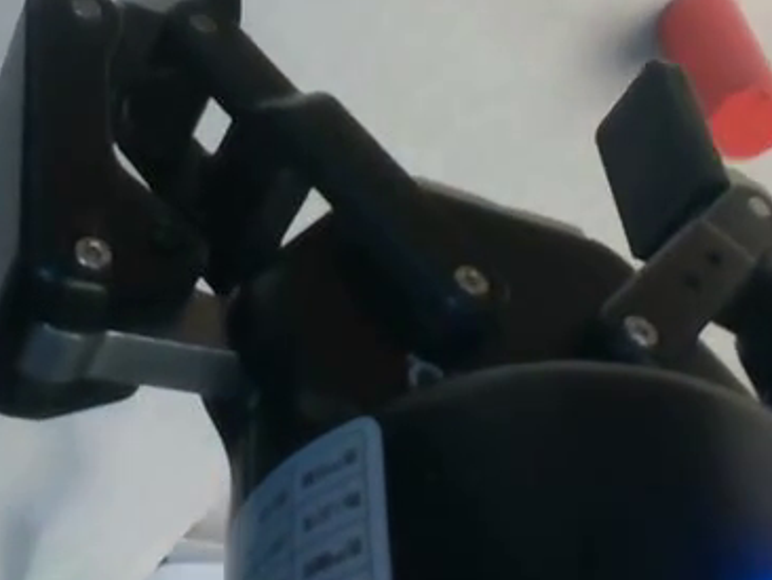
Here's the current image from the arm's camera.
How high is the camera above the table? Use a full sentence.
The lens's height over the table is 39.5 cm.
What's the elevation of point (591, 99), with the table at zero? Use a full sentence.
Relative to the table, the height of point (591, 99) is 0.0 cm.
